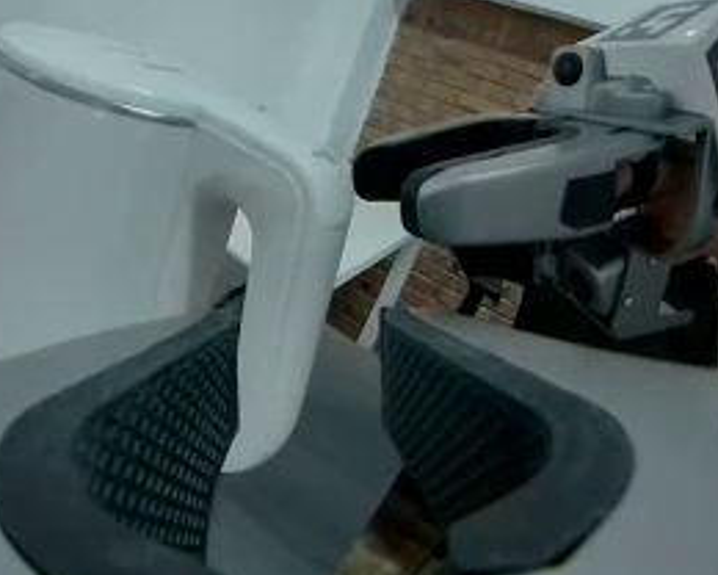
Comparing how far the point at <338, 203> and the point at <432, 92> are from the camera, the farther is the point at <432, 92>.
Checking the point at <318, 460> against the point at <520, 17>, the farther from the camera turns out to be the point at <520, 17>.
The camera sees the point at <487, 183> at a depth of 13.1 centimeters.
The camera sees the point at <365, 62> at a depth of 125.2 centimeters.
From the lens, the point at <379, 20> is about 117.6 centimeters away.
